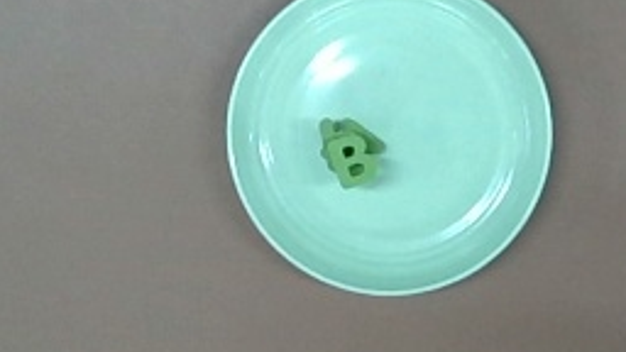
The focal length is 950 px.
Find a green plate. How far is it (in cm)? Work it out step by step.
Location: (404, 55)
Edges: (228, 133), (551, 133)
Apparent size = 551 - 228 = 323 px
Actual size: about 19.9 cm
Depth = focal length * actual size / apparent size = 950 * 19.9 / 323 = 58.5 cm
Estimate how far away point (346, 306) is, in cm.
62.3
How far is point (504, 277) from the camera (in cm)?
62.4
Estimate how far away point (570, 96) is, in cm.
61.1
